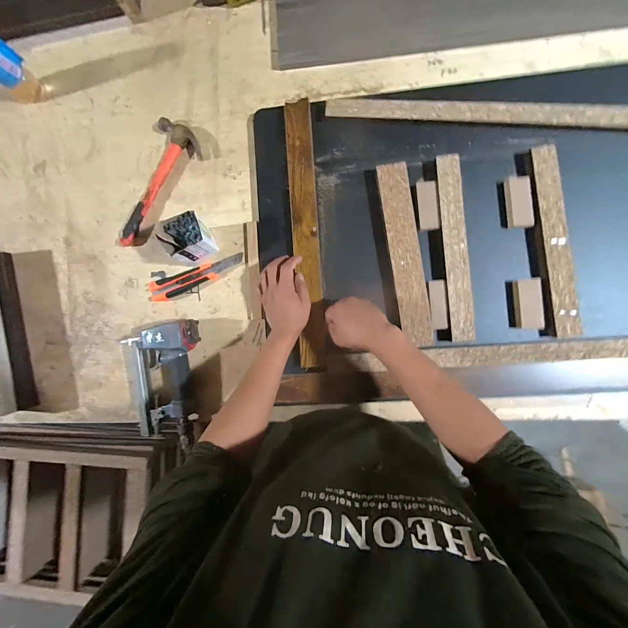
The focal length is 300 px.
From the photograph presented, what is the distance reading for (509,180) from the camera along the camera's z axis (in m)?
0.507

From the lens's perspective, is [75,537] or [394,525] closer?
[394,525]

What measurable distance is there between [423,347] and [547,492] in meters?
0.249

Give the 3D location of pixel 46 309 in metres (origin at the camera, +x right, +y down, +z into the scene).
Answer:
(-0.541, -0.010, 0.580)

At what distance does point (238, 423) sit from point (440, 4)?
805mm

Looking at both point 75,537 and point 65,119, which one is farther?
point 75,537

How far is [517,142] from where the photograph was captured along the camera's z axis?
1.682 feet

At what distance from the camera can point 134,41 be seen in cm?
57.5

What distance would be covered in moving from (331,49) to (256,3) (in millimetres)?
175

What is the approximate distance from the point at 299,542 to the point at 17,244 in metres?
0.765

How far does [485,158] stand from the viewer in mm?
520

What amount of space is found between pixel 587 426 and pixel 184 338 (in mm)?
1619

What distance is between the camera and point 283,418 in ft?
1.790

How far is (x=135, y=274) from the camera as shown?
573mm

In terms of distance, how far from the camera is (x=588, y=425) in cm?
128.7

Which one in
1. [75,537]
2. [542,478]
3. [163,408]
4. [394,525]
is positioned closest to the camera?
[394,525]

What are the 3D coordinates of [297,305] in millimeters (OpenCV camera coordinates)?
(-28, -15, 477)

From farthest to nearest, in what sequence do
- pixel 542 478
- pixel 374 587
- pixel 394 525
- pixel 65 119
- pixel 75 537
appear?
1. pixel 75 537
2. pixel 65 119
3. pixel 542 478
4. pixel 394 525
5. pixel 374 587

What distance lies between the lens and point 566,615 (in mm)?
197

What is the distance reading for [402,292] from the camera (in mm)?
501

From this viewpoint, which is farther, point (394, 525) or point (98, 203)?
point (98, 203)

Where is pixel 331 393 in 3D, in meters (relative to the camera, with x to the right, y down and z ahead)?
(0.029, 0.136, 0.521)

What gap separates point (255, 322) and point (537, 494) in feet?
1.436
